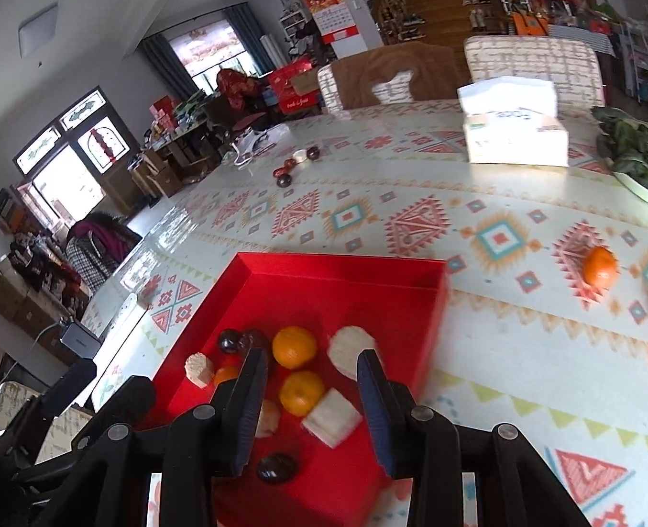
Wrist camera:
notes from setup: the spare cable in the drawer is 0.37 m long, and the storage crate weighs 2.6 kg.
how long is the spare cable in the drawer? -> the spare cable is 0.37 m long.
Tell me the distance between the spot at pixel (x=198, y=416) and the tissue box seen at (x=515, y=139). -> Around 15.3 in
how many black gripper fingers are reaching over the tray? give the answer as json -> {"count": 2}
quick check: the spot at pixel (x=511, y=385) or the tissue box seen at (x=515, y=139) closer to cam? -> The spot at pixel (x=511, y=385)
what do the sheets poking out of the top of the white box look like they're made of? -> they look like soft white tissue paper.
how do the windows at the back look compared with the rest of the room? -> they're very bright and partly washed out, while the area around them is darker.
